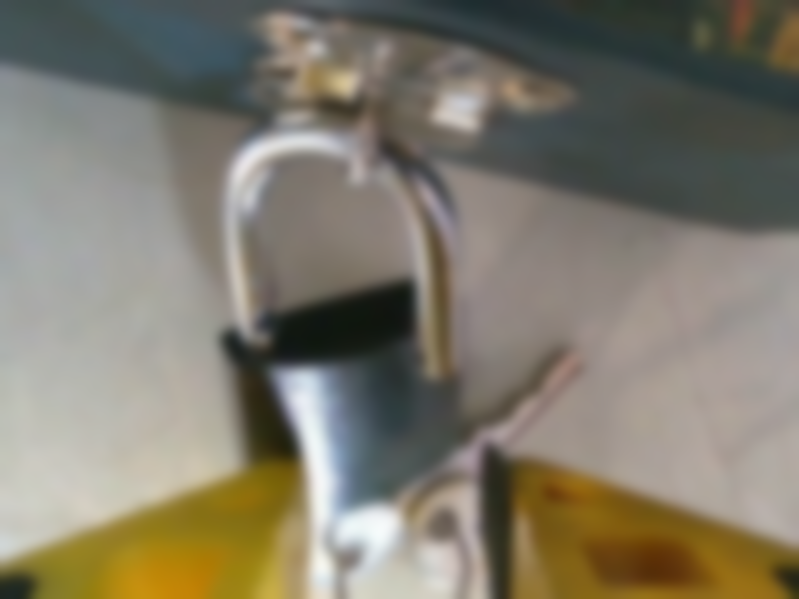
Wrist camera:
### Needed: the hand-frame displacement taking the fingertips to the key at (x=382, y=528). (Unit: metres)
left: 0.002 meters, down: 0.017 meters, forward: 0.010 meters

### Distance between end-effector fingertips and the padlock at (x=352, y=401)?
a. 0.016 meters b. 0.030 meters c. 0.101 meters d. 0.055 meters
a

